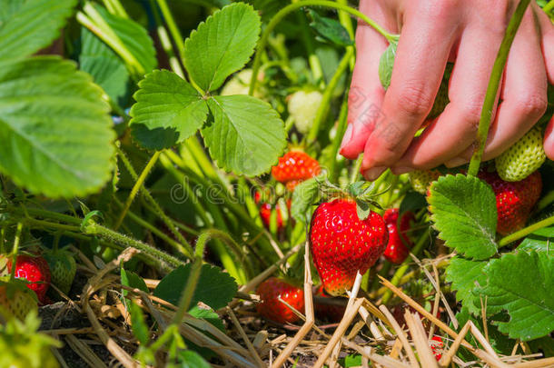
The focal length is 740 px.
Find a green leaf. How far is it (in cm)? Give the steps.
Position in the image: (244, 134)
Edges: (210, 98), (273, 164)
Size in pixels = √((273 - 210)² + (164 - 98)²) = 91 px
True size ≈ 3.6 cm
Depth = focal length × true size / size in pixels = 740 × 3.6 / 91 = 29.3 cm
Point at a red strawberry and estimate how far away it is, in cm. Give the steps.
Position in the image: (344, 243)
Edges: (335, 295), (351, 200)
Size in pixels = √((351 - 335)² + (295 - 200)²) = 96 px
True size ≈ 3.8 cm
Depth = focal length × true size / size in pixels = 740 × 3.8 / 96 = 29.3 cm
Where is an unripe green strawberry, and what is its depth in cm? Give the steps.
Position in the image: (521, 157)
Edges: (502, 179), (541, 132)
Size in pixels = √((541 - 502)² + (179 - 132)²) = 61 px
True size ≈ 2.3 cm
Depth = focal length × true size / size in pixels = 740 × 2.3 / 61 = 27.9 cm
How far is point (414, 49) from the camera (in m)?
0.26
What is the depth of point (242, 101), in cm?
29.8
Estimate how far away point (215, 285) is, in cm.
28.2
